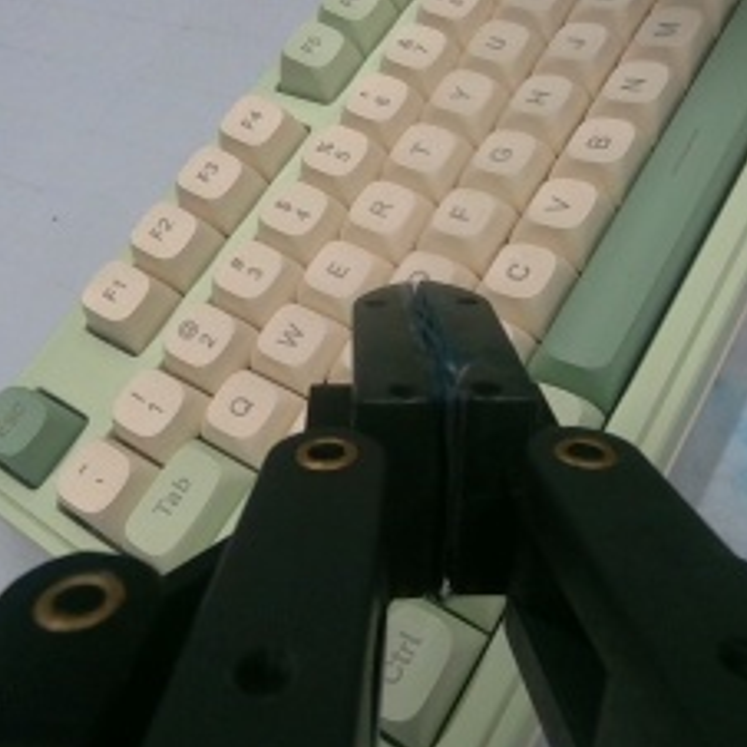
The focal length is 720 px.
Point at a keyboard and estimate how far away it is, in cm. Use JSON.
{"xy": [550, 153], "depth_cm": 16.5}
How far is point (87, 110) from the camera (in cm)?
28.1
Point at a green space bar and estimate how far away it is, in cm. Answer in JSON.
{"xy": [613, 309], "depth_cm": 14.1}
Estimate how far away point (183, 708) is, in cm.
4.9
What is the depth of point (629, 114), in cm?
16.2
